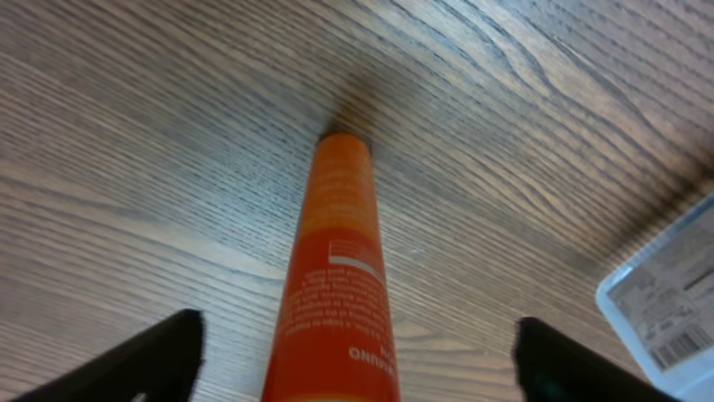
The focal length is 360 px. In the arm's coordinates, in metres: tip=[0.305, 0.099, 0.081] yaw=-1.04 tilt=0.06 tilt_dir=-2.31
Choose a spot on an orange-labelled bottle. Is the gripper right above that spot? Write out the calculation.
Orange-labelled bottle: pixel (333, 362)
Going straight down, the gripper lands at: (353, 181)
Error right in the image ≈ -0.004 m
Error up in the image ≈ 0.021 m (as if seen from straight overhead; perspective puts the point's pixel below the landing spot)
Image right, in the arm's axes = (cos(yaw), sin(yaw)) = (cos(-1.04), sin(-1.04)) = (0.506, -0.862)
Image up, in the arm's axes = (-sin(yaw), cos(yaw)) = (0.862, 0.506)
Move = error right × image right + error up × image up = -0.004 × (0.506, -0.862) + 0.021 × (0.862, 0.506) = (0.016, 0.014) m
Goal = tip + move = (0.305, 0.099) + (0.016, 0.014) = (0.321, 0.113) m
Length of the move = √(0.016² + 0.014²) = 0.021 m
Lined up (within 0.02 m)? 0.021 ≥ 0.02, so no
